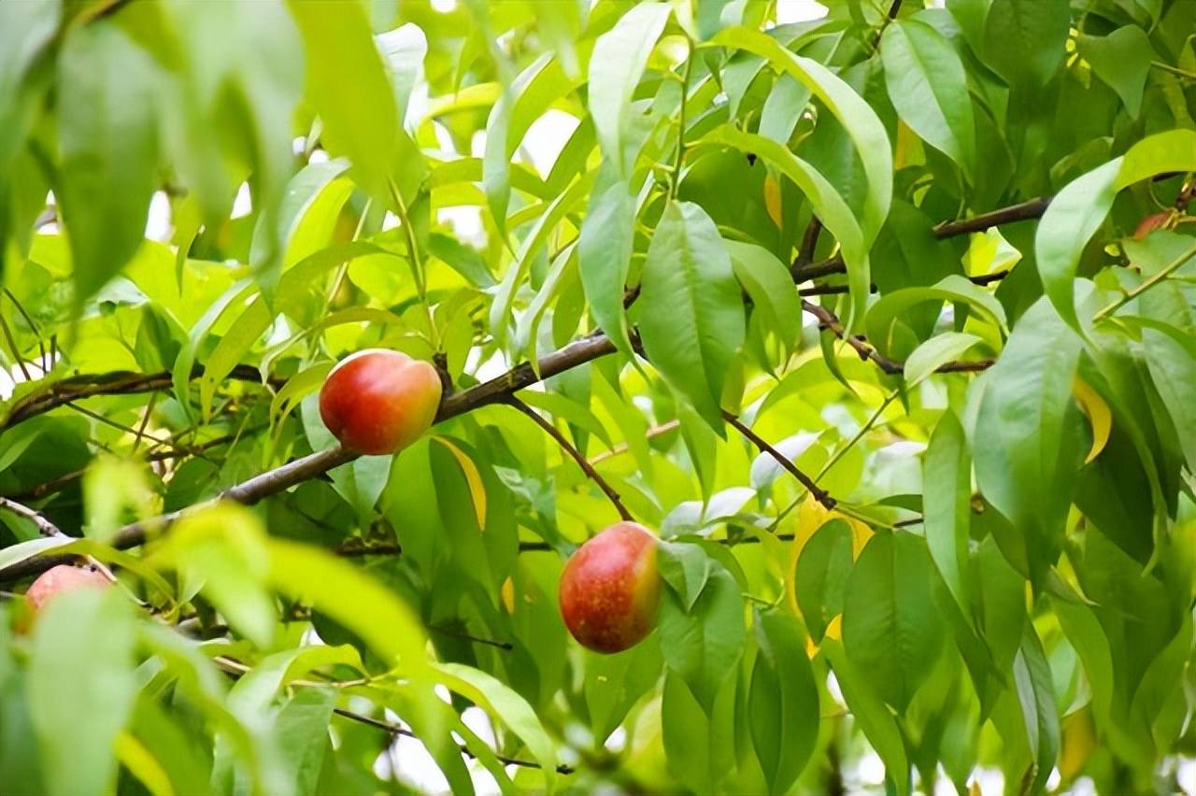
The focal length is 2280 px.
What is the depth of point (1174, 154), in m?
0.95
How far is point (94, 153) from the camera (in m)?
0.68
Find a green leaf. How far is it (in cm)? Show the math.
Position in the image: (1032, 433)
Opposite edges: (1032, 574), (1041, 299)
Apparent span = √((1041 - 1032)² + (574 - 299)²) = 275 px
Real span ≈ 11.0 cm
Depth = focal length · real span / apparent span = 2280 · 11.0 / 275 = 91.2 cm
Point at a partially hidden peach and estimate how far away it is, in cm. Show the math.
Position in the image: (611, 589)
Opposite edges: (596, 650), (629, 522)
Apparent span = √((629 - 596)² + (650 - 522)²) = 132 px
Real span ≈ 6.2 cm
Depth = focal length · real span / apparent span = 2280 · 6.2 / 132 = 107.1 cm
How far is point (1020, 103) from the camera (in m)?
1.06
